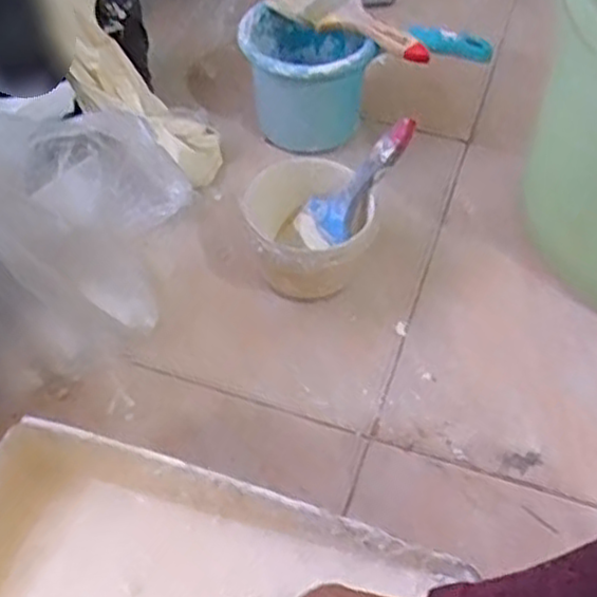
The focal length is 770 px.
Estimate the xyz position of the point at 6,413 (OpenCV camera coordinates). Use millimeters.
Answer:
(-248, 98, 650)

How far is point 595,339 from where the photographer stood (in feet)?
2.284

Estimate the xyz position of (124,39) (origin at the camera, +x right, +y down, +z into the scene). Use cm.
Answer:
(-19.5, -29.0, 87.2)

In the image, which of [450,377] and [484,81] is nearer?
[450,377]

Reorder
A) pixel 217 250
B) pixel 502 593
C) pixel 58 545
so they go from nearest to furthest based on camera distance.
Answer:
pixel 502 593 → pixel 58 545 → pixel 217 250

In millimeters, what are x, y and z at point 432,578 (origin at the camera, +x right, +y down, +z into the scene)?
(94, 195, 534)

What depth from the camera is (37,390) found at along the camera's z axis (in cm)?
65.6

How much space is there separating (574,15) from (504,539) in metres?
0.403

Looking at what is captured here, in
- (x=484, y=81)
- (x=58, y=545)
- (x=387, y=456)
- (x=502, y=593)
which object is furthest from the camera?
(x=484, y=81)

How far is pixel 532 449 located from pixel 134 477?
32.4 centimetres

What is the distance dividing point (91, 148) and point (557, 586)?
1.641 feet

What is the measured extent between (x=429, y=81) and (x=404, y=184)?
180 mm

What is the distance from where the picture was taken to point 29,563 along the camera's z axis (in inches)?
21.26

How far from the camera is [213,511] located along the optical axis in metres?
0.565

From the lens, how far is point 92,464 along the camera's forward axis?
565 millimetres

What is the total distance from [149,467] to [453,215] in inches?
16.24

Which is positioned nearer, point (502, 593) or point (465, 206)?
point (502, 593)

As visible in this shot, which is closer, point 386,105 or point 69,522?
point 69,522

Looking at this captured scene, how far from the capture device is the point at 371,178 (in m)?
0.700

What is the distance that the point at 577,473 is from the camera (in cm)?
62.9

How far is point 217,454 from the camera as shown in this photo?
643 millimetres

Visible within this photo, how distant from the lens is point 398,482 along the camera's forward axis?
625 mm
